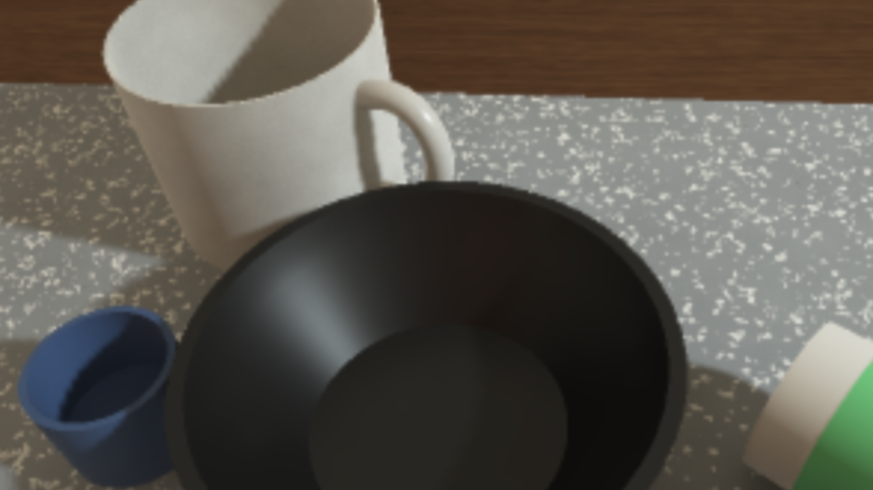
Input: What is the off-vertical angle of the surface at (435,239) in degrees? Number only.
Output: 35
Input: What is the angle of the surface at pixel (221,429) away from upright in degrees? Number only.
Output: 34
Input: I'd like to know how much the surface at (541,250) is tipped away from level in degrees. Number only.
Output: 56
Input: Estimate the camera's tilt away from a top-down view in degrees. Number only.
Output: 45
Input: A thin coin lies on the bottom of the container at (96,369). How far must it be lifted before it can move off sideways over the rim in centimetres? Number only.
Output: 3
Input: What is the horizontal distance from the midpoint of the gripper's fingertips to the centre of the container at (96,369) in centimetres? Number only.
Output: 15
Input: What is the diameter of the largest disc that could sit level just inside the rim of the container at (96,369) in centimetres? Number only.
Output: 4
